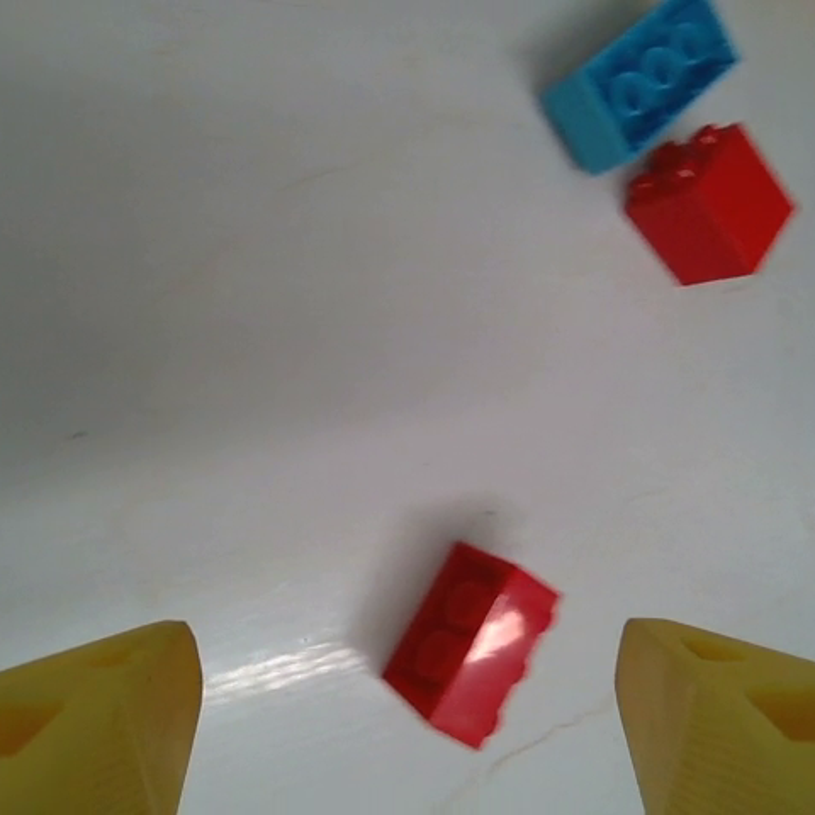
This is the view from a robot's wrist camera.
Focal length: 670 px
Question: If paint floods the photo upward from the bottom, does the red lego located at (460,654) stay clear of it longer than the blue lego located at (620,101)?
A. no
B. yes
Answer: A

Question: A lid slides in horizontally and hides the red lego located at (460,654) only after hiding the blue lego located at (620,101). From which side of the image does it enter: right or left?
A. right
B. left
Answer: A

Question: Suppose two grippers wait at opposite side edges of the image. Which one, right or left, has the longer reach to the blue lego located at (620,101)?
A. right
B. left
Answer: B

